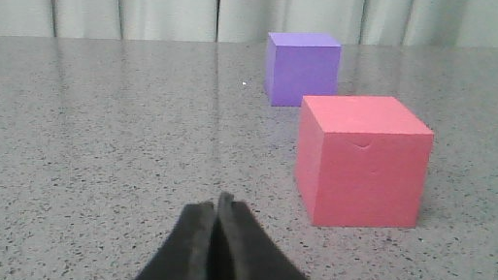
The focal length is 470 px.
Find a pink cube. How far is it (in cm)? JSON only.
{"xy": [363, 145], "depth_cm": 25.8}
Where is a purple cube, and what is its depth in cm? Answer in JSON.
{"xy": [301, 58], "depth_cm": 44.5}
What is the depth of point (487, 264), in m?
0.250
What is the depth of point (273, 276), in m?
0.082
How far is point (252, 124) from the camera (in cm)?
42.1
